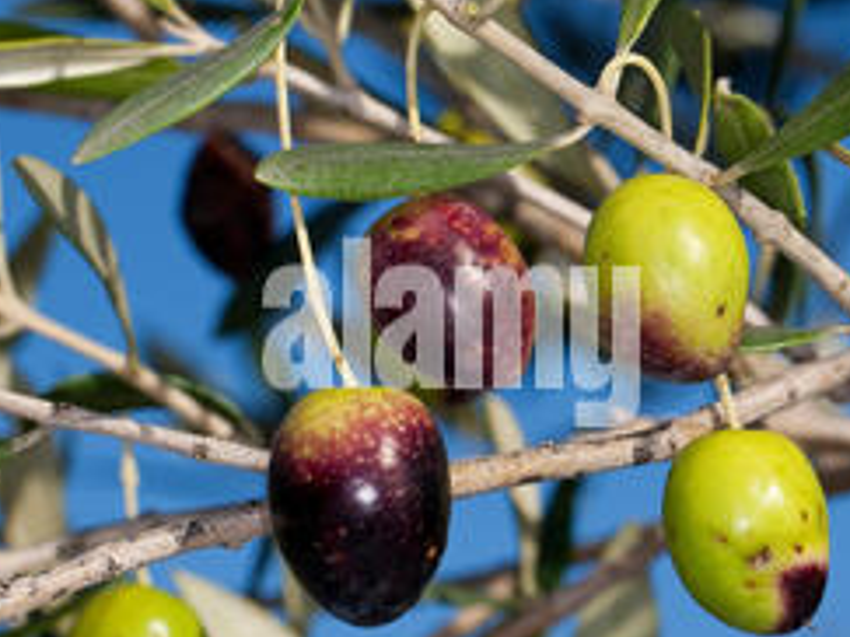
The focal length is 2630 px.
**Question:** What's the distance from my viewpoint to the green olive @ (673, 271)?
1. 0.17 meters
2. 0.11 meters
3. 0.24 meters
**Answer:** 3

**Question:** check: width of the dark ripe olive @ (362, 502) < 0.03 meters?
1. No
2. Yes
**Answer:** 2

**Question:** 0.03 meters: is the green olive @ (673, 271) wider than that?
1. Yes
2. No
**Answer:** 2

